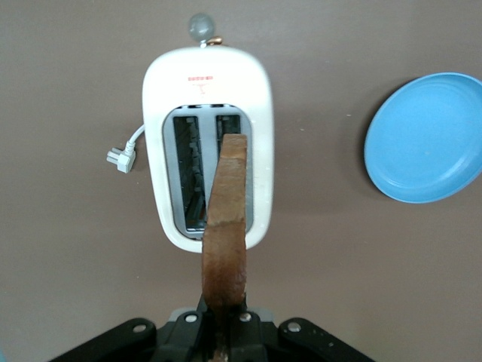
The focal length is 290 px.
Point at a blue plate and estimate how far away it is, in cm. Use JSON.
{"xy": [424, 139], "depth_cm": 45.1}
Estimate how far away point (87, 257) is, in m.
0.54
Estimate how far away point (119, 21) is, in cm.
39.3
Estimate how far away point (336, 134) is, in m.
0.45
